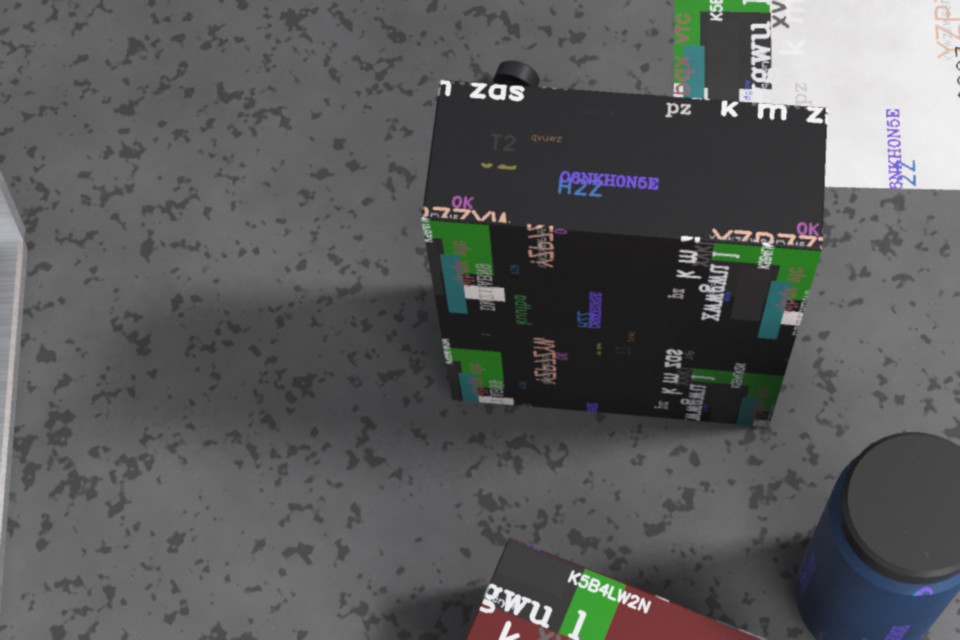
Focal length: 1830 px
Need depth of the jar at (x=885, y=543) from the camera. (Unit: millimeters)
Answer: 707mm
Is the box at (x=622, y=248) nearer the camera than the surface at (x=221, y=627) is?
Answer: yes
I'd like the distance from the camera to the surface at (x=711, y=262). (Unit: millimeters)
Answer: 717mm
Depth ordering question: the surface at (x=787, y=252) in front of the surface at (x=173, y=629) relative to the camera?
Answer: yes
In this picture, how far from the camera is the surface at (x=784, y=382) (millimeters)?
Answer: 892mm
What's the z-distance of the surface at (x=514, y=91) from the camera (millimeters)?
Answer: 728mm
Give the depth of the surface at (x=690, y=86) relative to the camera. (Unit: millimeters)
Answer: 957mm
